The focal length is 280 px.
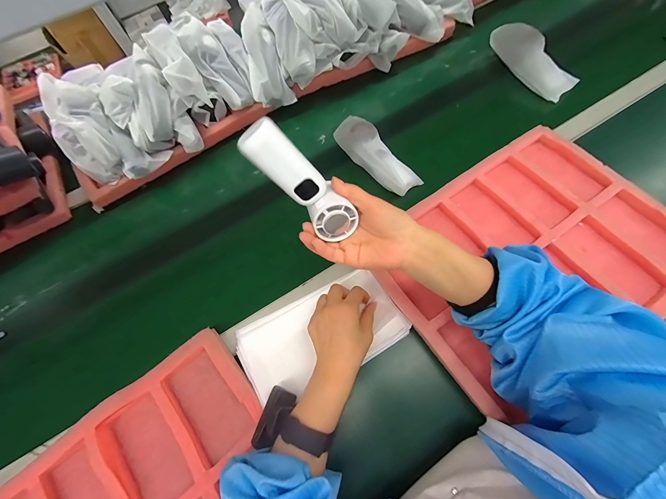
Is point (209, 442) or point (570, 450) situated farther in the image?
point (209, 442)

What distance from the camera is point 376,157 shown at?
1.647 ft

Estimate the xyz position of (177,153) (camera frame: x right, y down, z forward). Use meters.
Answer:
(-0.322, -0.198, 0.590)

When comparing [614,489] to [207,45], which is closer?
[614,489]

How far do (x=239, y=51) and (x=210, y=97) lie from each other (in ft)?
0.390

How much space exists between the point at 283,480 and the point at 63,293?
0.559m

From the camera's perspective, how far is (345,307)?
37.8 cm

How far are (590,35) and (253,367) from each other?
1.318 metres

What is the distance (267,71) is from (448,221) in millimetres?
476

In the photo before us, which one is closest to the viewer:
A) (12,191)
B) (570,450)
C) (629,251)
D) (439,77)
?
(570,450)

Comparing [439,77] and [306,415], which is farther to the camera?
[439,77]

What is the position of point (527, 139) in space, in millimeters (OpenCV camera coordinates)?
(354, -202, 520)

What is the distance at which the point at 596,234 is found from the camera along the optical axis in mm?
454

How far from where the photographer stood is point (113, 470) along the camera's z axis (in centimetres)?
37.0

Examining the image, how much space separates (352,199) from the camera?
12.64 inches

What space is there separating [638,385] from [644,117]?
633mm

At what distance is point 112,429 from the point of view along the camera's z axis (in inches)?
15.83

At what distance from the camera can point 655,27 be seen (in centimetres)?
72.0

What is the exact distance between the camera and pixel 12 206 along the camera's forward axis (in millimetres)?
520

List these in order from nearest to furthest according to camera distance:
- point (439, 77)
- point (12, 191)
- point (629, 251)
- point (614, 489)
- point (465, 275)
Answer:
point (614, 489) → point (465, 275) → point (629, 251) → point (12, 191) → point (439, 77)

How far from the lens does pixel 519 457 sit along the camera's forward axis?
23.9 centimetres

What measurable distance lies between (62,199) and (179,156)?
249 mm

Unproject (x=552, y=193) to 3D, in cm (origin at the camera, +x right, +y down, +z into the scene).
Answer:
(37.1, -9.5, 48.1)
